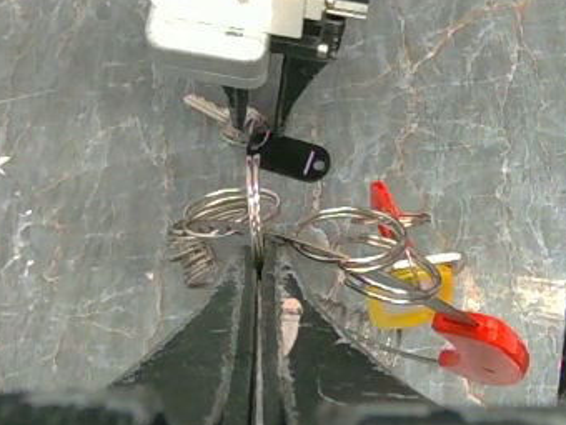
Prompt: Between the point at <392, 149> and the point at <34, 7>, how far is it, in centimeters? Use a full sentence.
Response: The Euclidean distance from the point at <34, 7> to the point at <392, 149> measures 26.4 cm.

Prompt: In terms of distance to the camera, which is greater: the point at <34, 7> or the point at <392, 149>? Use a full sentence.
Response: Between the point at <34, 7> and the point at <392, 149>, the object deeper in the scene is the point at <34, 7>.

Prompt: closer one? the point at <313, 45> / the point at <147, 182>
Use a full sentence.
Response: Of the point at <313, 45> and the point at <147, 182>, the camera is closer to the point at <313, 45>.

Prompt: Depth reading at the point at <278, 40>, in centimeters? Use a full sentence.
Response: The camera is separated from the point at <278, 40> by 25.6 cm.

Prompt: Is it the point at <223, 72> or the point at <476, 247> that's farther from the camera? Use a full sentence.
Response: Of the two, the point at <223, 72> and the point at <476, 247>, the farther is the point at <476, 247>.

